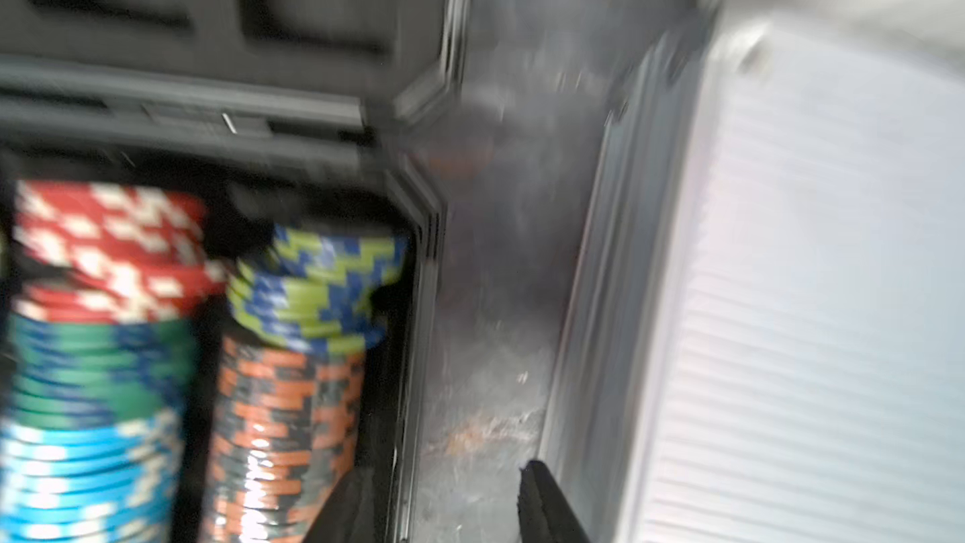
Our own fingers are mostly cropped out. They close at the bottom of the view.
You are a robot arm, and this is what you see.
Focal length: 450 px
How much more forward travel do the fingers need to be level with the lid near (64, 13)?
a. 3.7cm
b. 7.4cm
b.
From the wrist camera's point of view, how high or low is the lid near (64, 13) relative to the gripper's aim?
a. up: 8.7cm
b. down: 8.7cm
a.
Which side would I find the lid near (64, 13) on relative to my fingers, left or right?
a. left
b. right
a.
